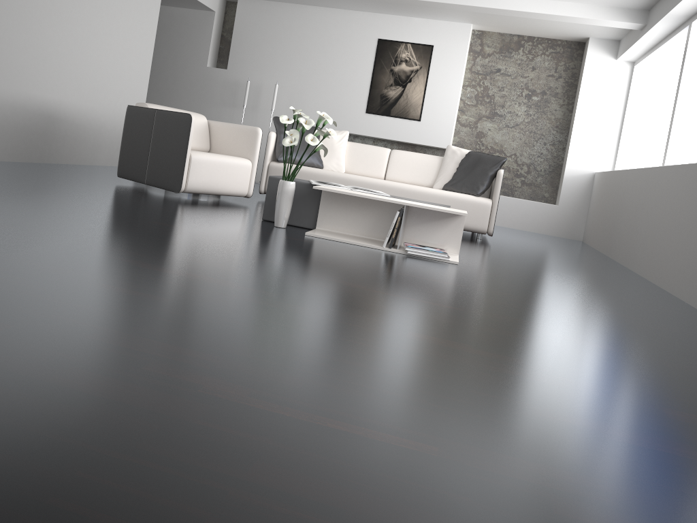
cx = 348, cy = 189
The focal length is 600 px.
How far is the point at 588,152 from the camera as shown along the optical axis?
7.42 m

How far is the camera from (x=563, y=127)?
305 inches

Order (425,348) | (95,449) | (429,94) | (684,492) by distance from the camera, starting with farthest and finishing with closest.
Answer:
(429,94) → (425,348) → (684,492) → (95,449)

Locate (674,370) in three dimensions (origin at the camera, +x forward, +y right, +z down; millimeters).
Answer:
(2021, 1098, 609)

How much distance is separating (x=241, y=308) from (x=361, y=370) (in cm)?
54

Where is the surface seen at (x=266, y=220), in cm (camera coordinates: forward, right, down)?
(418, -57, 22)

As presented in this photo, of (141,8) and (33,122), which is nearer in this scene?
(33,122)

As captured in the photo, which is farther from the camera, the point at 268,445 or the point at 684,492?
the point at 684,492

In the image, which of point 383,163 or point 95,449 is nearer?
point 95,449

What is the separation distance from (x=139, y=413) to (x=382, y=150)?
5229mm

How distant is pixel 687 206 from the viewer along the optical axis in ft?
12.9

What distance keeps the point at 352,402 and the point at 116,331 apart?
623mm

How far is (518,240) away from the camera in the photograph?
20.0 feet

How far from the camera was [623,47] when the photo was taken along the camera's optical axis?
278 inches

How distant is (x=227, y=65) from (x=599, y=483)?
26.2 ft

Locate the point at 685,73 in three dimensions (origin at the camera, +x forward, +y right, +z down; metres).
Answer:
(5.27, 2.96, -1.02)

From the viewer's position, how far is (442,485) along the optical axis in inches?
39.9

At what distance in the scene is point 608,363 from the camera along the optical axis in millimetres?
1957

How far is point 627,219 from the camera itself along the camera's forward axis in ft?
17.8

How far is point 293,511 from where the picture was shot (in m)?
0.87

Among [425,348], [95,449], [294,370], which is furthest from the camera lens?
[425,348]

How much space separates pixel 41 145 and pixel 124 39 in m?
1.61

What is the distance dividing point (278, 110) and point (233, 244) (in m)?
5.48
